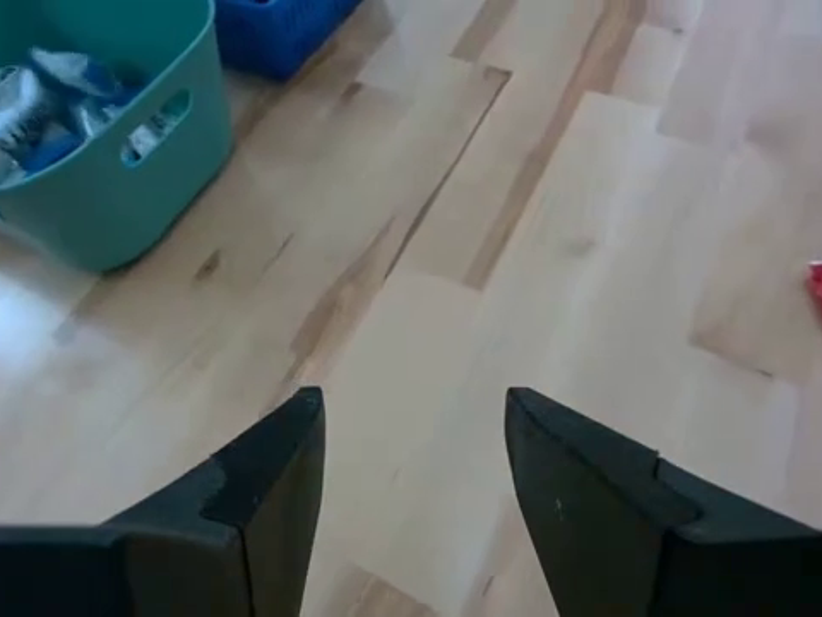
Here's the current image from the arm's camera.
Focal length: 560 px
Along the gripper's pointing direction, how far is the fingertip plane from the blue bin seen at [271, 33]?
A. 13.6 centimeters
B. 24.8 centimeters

B

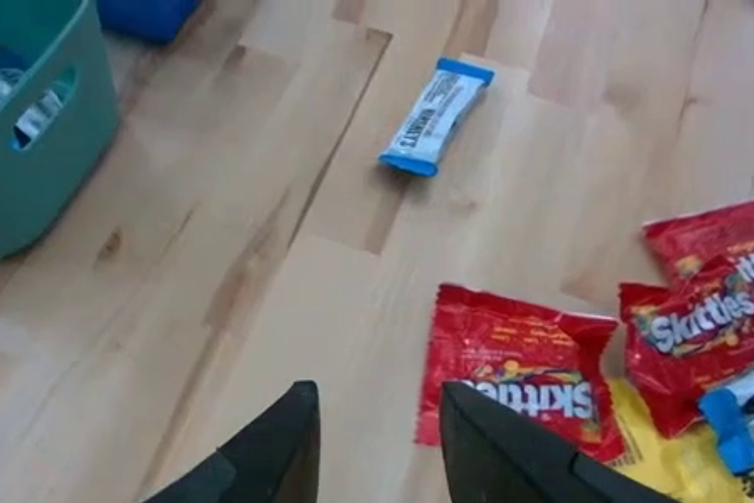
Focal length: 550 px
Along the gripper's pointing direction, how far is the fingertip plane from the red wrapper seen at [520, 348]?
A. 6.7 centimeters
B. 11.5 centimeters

B

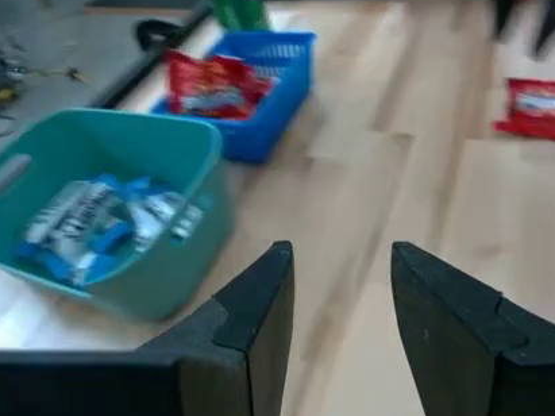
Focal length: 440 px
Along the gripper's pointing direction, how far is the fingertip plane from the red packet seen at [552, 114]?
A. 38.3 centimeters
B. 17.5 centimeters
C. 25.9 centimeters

C

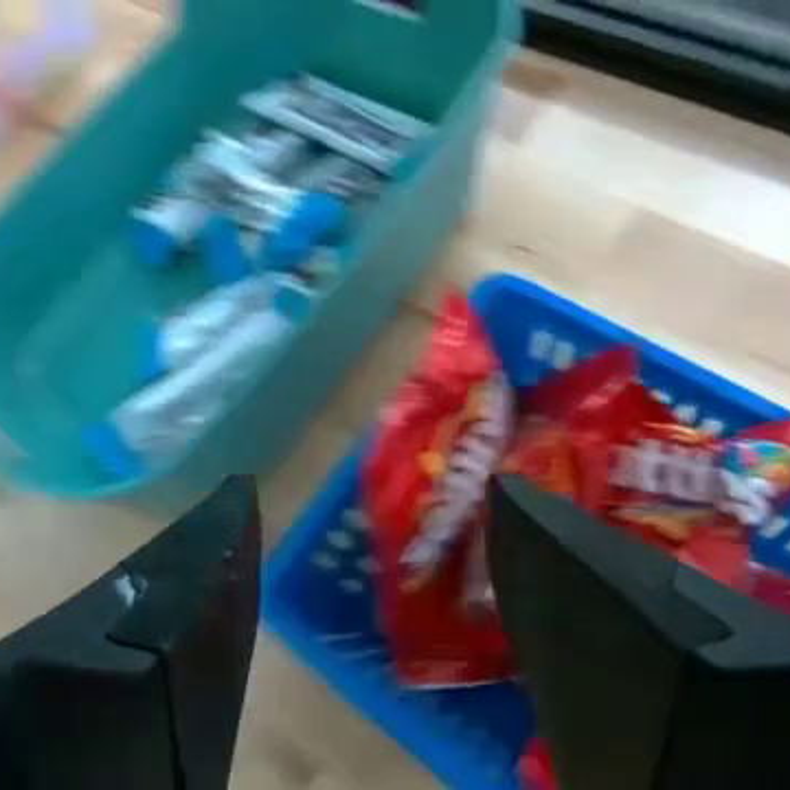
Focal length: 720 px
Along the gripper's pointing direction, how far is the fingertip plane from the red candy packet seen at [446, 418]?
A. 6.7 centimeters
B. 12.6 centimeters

A

